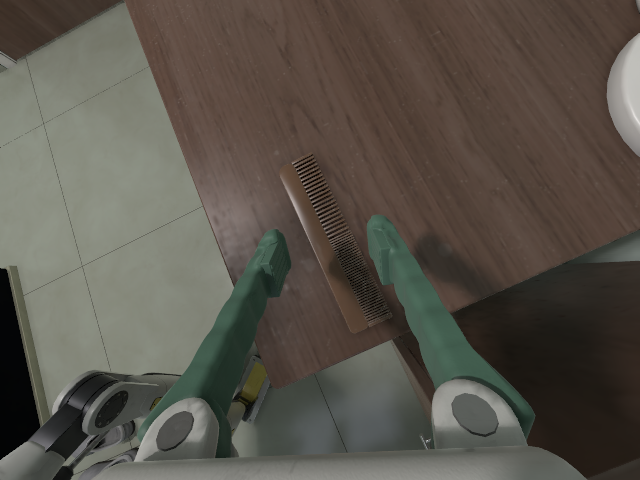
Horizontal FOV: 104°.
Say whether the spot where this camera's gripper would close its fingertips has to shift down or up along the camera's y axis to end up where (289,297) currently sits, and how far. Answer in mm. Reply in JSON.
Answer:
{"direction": "down", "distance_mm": 51}

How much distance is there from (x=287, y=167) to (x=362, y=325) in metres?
0.167

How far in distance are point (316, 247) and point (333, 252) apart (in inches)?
0.66

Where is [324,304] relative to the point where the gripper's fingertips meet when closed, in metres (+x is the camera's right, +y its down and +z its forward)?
(-0.001, 0.057, 0.055)

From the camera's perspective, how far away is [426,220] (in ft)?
0.757

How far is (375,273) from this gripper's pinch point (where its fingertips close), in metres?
0.076

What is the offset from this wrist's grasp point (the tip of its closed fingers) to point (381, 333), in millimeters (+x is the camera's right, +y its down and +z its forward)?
(49, 80, 46)

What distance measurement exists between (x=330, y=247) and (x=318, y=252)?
12mm

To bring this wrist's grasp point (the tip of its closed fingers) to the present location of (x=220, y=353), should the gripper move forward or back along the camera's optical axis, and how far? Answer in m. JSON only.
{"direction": "back", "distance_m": 0.084}

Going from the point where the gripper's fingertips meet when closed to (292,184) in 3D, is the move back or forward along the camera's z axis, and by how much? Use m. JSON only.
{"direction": "forward", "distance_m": 0.071}

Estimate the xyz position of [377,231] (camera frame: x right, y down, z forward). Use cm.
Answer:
(3.5, -0.5, 15.4)

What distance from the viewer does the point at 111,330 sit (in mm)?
1076

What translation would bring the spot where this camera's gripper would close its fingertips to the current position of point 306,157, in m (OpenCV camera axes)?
(-0.019, -0.086, 0.074)

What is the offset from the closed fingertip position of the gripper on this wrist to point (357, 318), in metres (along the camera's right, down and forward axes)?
(0.028, 0.067, 0.046)

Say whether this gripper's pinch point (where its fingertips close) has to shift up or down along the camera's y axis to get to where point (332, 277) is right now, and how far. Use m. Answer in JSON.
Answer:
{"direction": "down", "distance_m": 0.031}

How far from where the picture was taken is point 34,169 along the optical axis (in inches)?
49.04

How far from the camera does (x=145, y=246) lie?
111.0cm

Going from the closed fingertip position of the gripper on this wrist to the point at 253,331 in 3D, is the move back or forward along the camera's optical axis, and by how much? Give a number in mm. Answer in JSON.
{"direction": "back", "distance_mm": 56}

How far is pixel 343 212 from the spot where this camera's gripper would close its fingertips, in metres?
0.073

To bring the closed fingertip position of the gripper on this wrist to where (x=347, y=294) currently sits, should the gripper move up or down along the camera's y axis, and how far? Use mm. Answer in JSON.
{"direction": "down", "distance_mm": 46}
